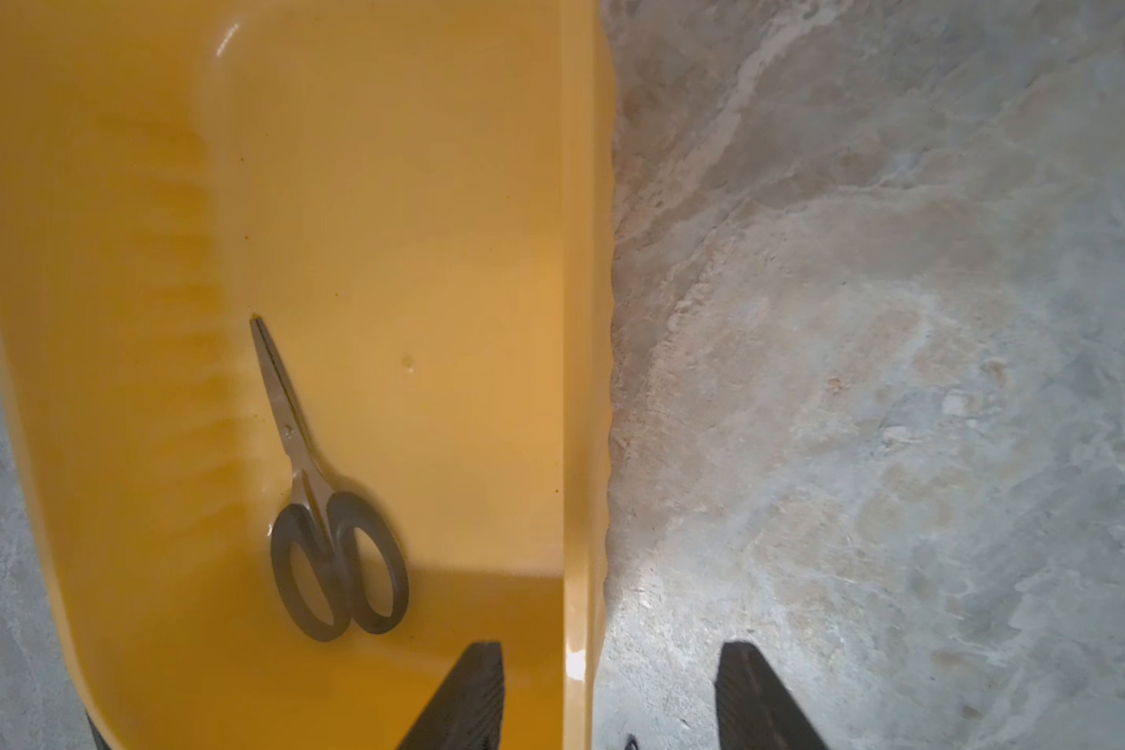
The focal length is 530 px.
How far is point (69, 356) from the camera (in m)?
0.16
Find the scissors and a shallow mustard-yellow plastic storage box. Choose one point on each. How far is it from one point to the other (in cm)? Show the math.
Scissors: at (317, 526), depth ~ 20.9 cm
Shallow mustard-yellow plastic storage box: at (275, 91), depth ~ 17.8 cm
Offset in the image plane ~ 14.5 cm
Depth offset = 20.9 - 17.8 = 3.1 cm
Total distance = sqrt(offset in the image plane**2 + depth offset**2) = sqrt(14.5**2 + 3.1**2) = 14.8 cm
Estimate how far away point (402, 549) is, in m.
0.20
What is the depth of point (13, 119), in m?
0.14
